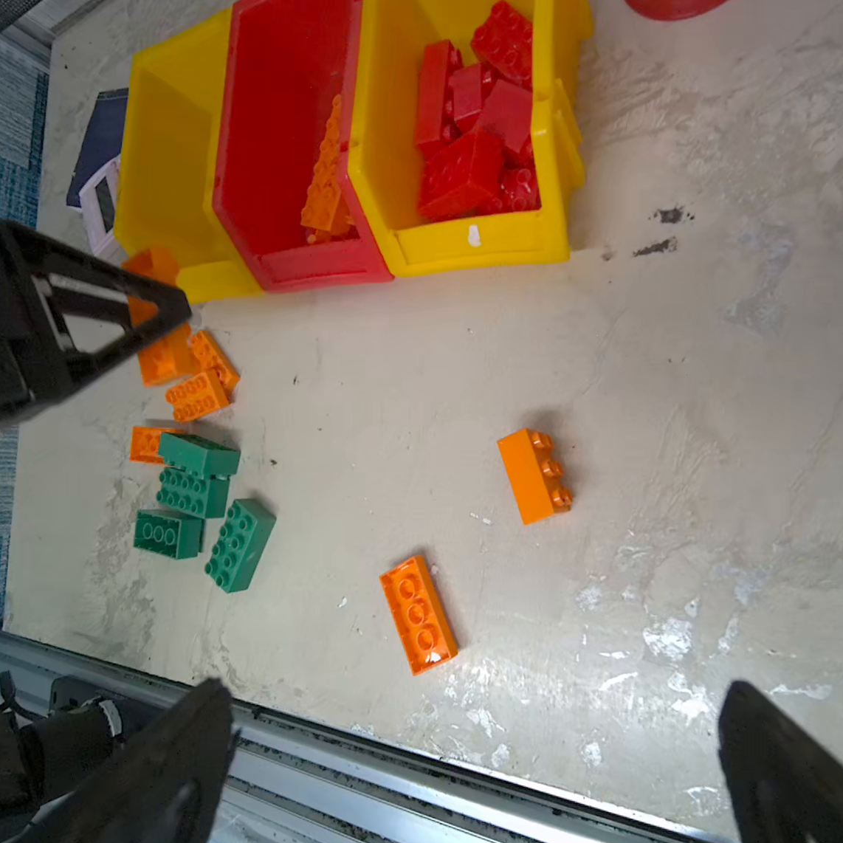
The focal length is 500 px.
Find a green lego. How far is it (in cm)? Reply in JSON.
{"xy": [190, 453], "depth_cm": 41.0}
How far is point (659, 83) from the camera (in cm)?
29.3
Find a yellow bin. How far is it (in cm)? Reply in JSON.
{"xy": [181, 69], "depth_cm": 40.5}
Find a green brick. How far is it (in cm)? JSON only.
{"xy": [249, 521], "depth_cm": 38.9}
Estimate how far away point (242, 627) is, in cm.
41.1
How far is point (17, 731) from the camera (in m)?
0.395
